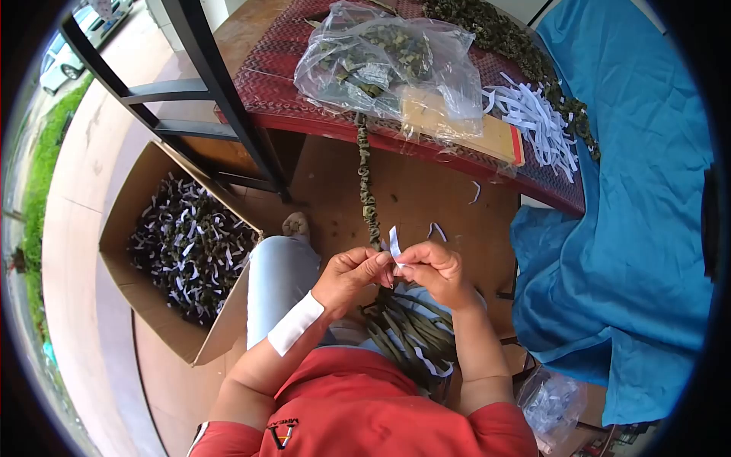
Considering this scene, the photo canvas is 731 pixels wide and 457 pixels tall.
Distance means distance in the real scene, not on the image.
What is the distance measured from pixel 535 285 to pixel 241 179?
1.03 meters

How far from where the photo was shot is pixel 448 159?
1.198ft

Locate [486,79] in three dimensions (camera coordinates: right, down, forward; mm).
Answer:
(282, -326, 402)

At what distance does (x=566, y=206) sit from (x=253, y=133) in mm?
686

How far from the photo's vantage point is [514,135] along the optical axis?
0.36 meters

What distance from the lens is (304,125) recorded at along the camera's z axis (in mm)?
347

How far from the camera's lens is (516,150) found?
1.179ft

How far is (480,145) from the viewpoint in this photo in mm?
351

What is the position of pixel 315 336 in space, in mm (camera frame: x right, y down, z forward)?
(-62, 150, 285)

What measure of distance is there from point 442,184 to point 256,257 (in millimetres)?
757

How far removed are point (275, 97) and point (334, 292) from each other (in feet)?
1.02

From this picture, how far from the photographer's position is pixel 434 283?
0.884ft

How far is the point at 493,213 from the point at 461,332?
2.563 feet

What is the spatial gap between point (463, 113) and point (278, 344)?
1.380 feet

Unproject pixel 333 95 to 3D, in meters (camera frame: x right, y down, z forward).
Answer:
(-0.045, -0.203, 0.333)

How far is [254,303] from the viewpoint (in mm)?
387

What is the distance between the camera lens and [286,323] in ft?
0.90

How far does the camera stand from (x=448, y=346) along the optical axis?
15.64 inches
